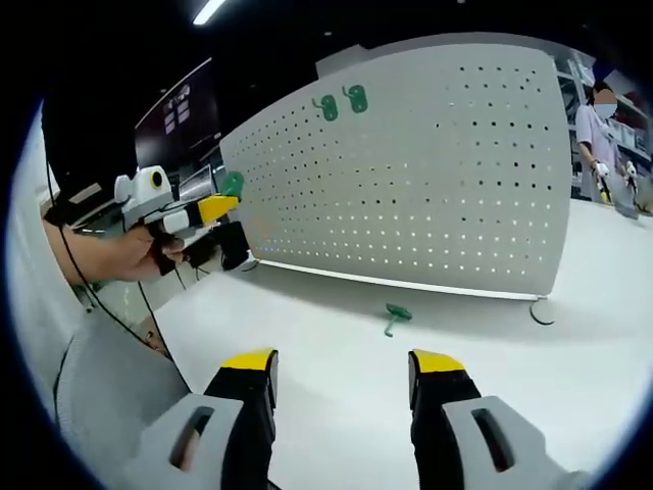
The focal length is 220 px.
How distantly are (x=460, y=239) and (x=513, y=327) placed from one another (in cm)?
15.3

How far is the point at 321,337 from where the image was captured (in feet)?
0.978

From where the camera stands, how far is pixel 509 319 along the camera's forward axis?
227mm

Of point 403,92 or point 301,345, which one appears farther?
point 301,345

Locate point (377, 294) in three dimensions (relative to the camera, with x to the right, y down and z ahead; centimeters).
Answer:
(6.6, 7.5, 36.5)

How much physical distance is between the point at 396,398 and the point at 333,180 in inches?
12.87

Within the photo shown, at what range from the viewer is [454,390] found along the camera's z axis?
58mm

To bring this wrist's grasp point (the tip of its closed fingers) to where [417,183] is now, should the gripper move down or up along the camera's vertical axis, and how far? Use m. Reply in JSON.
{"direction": "up", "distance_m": 0.149}

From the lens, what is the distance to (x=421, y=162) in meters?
0.258

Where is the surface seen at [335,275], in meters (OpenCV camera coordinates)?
(-0.008, 0.050, 0.448)

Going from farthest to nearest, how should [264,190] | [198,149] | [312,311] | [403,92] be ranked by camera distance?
1. [198,149]
2. [264,190]
3. [312,311]
4. [403,92]

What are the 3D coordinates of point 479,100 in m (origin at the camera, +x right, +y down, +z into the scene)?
(0.172, -0.185, 0.174)

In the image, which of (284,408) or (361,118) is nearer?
(284,408)

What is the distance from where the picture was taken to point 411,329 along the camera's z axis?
275 millimetres

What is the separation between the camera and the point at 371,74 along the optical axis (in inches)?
8.86

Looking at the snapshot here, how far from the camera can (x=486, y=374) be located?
0.173m

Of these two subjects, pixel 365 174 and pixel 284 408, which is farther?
pixel 365 174

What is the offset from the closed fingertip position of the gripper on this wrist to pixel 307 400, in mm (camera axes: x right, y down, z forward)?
(-47, 116, 75)

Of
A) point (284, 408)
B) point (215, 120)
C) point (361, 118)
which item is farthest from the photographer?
point (215, 120)

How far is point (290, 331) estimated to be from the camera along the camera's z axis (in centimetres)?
32.1

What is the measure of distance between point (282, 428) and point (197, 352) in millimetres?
227

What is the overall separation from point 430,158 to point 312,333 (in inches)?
11.81

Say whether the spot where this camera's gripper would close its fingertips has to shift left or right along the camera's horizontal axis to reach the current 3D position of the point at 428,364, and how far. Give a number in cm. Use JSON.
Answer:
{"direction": "right", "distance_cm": 2.9}

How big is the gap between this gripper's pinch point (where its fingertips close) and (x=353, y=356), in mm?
150

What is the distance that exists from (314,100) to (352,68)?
85 millimetres

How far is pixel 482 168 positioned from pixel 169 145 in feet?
3.271

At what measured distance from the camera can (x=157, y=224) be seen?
195 millimetres
